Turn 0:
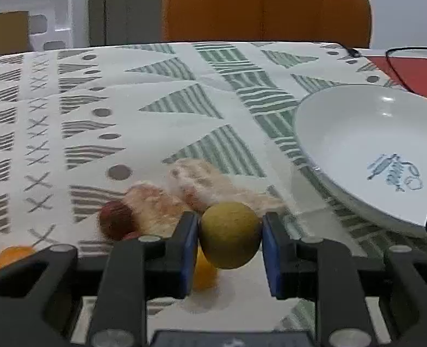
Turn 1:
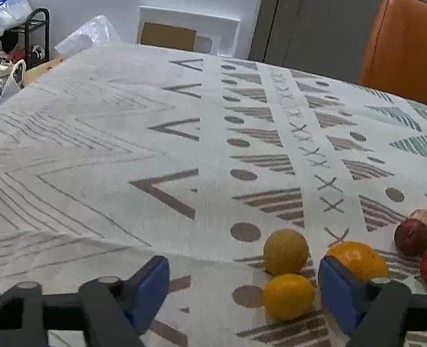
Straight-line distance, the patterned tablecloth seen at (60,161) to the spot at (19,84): 143.5cm.
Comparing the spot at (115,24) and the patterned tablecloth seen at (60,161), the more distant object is the spot at (115,24).
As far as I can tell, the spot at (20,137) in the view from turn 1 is 26.3cm from the camera.
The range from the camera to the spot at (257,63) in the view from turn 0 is 49.6cm.
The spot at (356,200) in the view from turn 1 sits 25.8cm from the camera.
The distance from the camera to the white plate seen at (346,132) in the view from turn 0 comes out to 36.2cm.
